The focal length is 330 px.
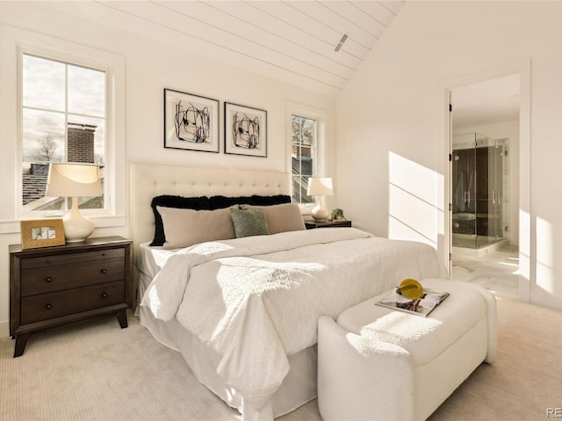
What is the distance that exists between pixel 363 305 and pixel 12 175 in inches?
104

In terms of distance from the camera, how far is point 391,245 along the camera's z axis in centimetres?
235

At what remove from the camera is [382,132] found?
4.26 meters

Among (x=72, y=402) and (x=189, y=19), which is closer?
(x=72, y=402)

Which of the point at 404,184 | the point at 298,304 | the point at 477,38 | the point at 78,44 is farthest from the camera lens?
the point at 404,184

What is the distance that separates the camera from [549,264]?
291cm

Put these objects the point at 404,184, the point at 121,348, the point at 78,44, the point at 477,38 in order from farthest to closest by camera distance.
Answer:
the point at 404,184
the point at 477,38
the point at 78,44
the point at 121,348

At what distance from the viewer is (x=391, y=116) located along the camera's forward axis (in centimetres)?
414

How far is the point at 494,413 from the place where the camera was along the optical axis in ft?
4.93

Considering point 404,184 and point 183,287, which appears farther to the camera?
point 404,184

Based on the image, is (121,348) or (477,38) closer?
(121,348)

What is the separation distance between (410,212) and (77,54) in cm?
372

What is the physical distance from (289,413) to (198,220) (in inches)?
65.3

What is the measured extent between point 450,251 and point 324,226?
1.50m

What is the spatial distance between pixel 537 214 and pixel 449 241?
36.8 inches

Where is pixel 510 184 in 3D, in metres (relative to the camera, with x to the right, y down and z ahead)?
(4.31, -0.49, 6.00)

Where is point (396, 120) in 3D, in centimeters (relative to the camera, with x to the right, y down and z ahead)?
(146, -115, 409)

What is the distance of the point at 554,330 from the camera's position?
240cm

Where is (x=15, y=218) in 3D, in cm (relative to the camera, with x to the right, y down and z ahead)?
(-196, 6, 251)

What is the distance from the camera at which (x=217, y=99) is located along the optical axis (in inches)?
141

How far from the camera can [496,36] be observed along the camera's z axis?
10.5 feet

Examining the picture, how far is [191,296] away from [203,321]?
0.66 feet

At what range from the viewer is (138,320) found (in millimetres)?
2783
